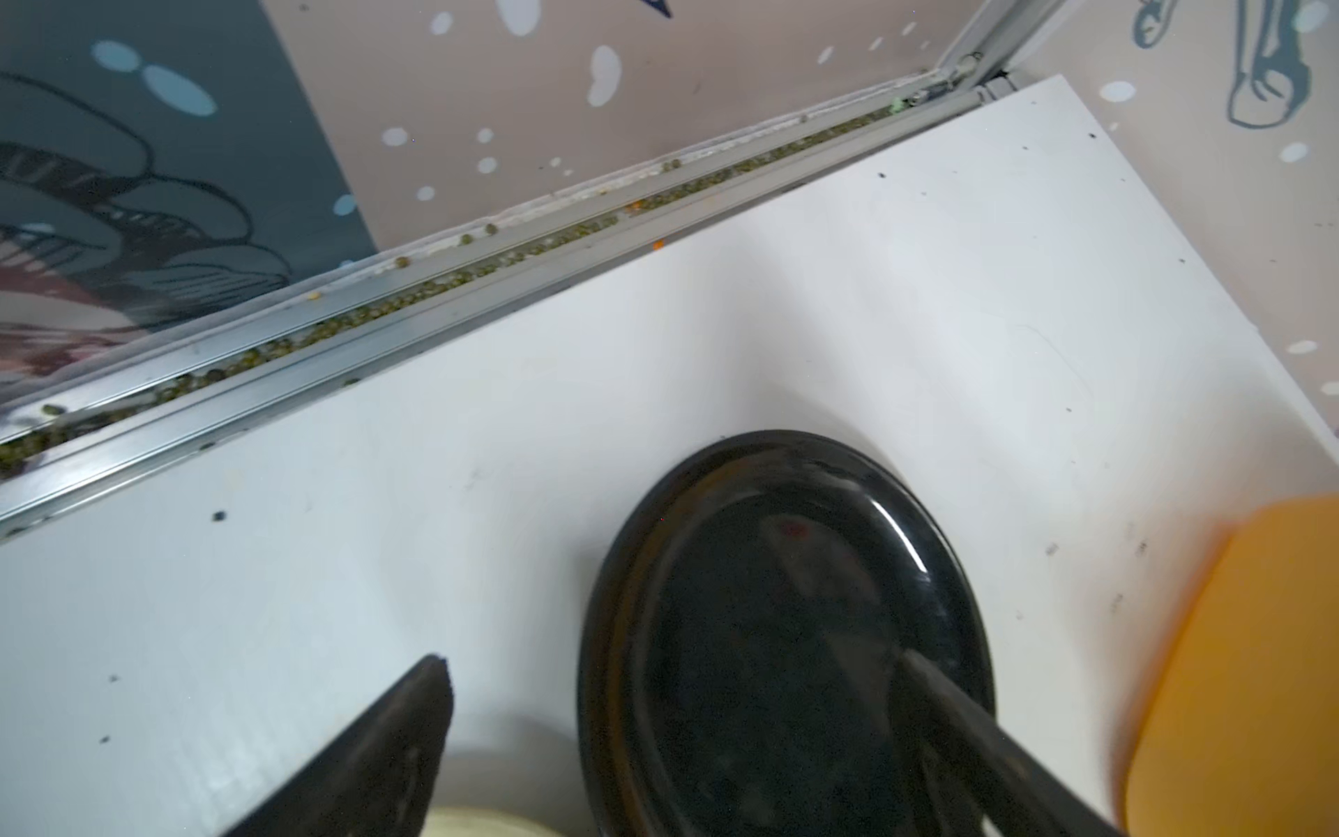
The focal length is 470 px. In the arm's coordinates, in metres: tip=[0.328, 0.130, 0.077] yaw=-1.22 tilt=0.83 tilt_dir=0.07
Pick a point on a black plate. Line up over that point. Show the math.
Black plate: pixel (783, 568)
Going straight down, the gripper lands at: (613, 647)
Offset right in the picture ≈ 0.062 m
Offset up in the picture ≈ 0.021 m
Picture right, in the arm's axes = (cos(yaw), sin(yaw)) = (cos(-1.22), sin(-1.22)) = (0.344, -0.939)
Picture up, in the arm's axes = (-sin(yaw), cos(yaw)) = (0.939, 0.344)
Move = offset right × picture right + offset up × picture up = 0.062 × (0.344, -0.939) + 0.021 × (0.939, 0.344) = (0.041, -0.051) m
New position = tip + move = (0.328, 0.130) + (0.041, -0.051) = (0.369, 0.079) m
Length of the move = √(0.041² + (-0.051)²) = 0.065 m
Lined up before the move (within 0.02 m)? 0.065 ≥ 0.02, so no
